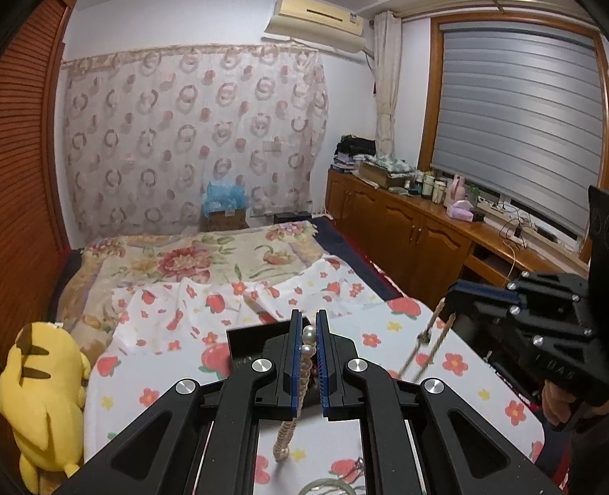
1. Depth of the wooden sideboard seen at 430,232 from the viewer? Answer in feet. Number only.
4.5
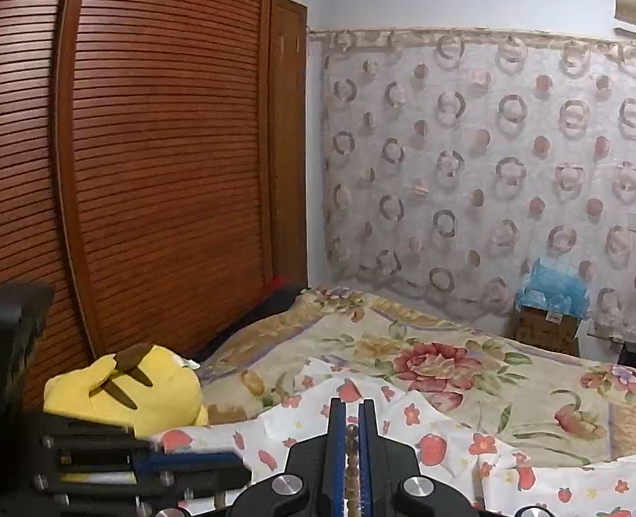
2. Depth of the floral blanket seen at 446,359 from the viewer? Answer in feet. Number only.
3.6
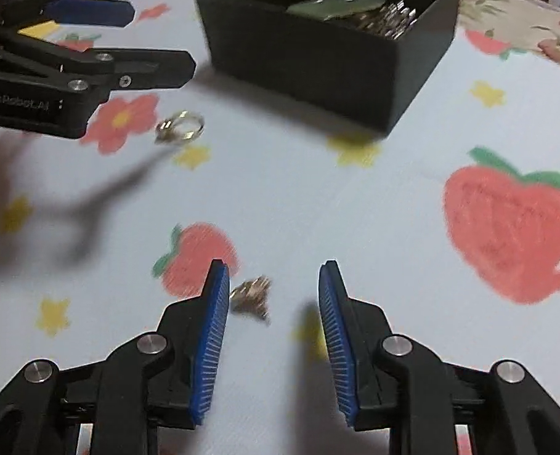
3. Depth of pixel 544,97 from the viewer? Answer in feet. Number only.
0.6
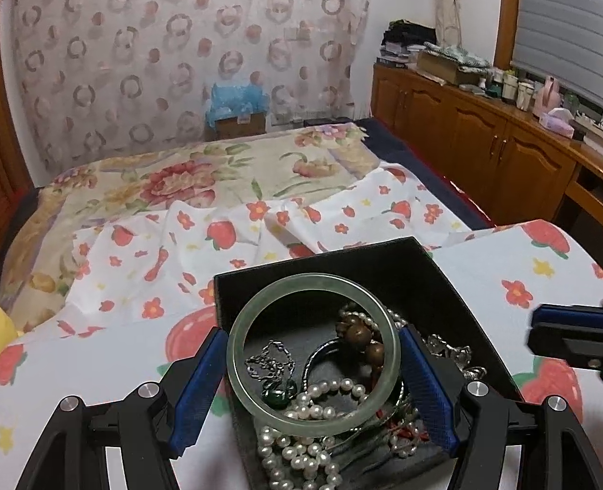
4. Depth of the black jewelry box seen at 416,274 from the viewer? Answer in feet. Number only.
0.6
